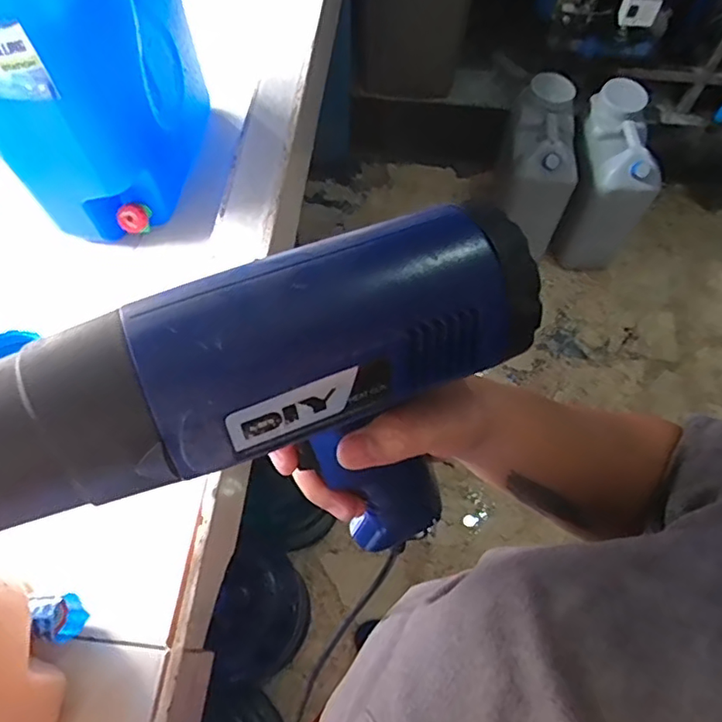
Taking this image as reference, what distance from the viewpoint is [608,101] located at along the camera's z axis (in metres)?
1.476

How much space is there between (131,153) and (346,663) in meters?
1.109

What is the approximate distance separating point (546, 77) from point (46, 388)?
1631 mm

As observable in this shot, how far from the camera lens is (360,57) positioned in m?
1.625

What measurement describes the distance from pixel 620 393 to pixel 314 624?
3.241 ft

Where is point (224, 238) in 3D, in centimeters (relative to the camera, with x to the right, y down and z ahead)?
(-18.4, -16.6, 76.9)

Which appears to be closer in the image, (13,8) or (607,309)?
(13,8)

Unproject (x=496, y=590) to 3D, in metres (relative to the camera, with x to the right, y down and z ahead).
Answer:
(0.070, 0.119, 0.296)

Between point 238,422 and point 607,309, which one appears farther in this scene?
point 607,309

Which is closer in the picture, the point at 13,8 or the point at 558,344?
the point at 13,8

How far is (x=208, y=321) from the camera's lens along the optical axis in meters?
0.188

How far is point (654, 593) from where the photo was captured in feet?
0.796

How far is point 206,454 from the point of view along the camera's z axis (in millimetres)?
192

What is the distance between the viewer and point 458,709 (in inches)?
9.79

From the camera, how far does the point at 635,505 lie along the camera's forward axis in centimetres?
36.4

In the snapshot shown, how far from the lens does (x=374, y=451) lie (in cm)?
24.2

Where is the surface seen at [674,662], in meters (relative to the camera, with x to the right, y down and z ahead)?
(0.119, 0.115, 0.217)

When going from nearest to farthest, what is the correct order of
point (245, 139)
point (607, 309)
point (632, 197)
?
point (245, 139) < point (632, 197) < point (607, 309)

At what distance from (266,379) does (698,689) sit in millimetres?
191

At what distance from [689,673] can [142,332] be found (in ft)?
0.757

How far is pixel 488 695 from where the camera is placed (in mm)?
243

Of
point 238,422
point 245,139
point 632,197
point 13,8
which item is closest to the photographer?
point 238,422

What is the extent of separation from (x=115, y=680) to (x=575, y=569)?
457 mm
